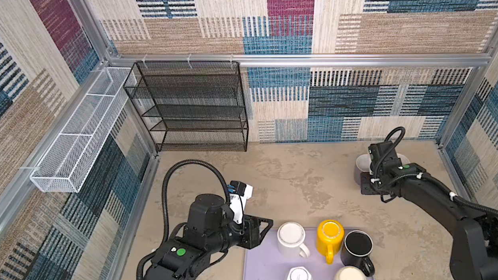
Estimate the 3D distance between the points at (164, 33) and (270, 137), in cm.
53.4
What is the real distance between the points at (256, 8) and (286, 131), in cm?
48.9
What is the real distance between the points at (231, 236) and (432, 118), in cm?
94.6
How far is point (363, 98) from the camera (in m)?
1.123
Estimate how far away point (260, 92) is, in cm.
109.3
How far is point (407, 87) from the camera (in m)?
1.087
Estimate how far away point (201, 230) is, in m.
0.566
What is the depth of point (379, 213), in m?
1.031
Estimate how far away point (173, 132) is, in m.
1.212
